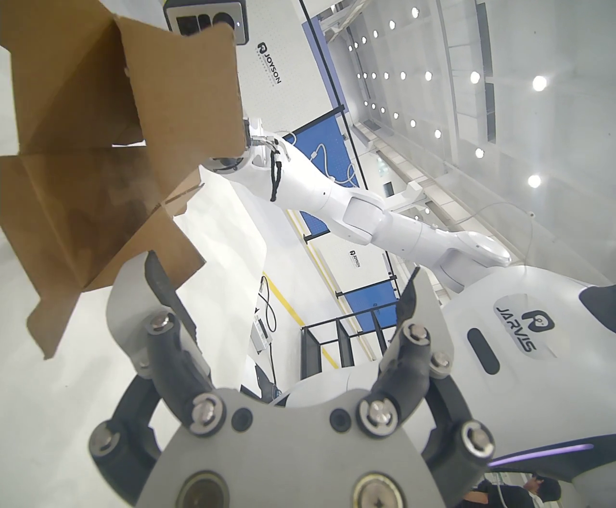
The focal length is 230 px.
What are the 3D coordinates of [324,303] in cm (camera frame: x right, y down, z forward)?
(43.9, 66.9, 340.3)

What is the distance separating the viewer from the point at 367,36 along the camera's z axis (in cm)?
520.8

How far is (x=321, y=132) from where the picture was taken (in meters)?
2.62

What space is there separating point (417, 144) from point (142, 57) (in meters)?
6.95

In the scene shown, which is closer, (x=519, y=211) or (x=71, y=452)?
(x=71, y=452)

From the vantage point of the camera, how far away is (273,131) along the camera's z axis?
267.2 cm

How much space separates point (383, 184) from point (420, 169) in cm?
98.2

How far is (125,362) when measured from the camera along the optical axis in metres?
0.25

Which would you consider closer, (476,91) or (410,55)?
(476,91)

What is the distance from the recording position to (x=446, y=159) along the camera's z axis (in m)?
5.08

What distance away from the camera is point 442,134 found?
188.52 inches

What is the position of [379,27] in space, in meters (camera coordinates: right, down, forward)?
(1.907, -5.170, 4.794)

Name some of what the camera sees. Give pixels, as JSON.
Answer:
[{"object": "carton", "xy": [72, 145]}]

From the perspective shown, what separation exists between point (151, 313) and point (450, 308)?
462 mm

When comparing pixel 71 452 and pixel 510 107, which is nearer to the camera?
pixel 71 452

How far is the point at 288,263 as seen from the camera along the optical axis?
8.996ft

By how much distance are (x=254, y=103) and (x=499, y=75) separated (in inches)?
144.00

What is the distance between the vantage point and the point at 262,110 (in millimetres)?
2561
